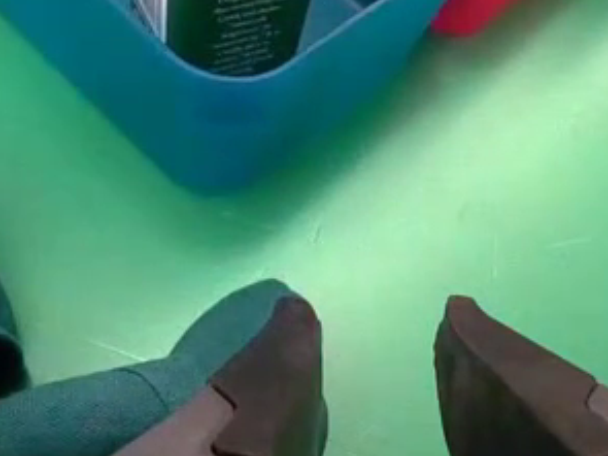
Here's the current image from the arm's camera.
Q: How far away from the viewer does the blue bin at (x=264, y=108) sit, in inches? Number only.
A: 7.0
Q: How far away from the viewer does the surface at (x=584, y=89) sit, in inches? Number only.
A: 10.9
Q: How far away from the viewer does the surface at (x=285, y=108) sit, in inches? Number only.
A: 7.4
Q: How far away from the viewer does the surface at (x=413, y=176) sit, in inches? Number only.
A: 9.4
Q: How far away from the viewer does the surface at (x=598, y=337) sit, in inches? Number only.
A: 8.7
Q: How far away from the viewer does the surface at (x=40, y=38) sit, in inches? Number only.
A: 8.8
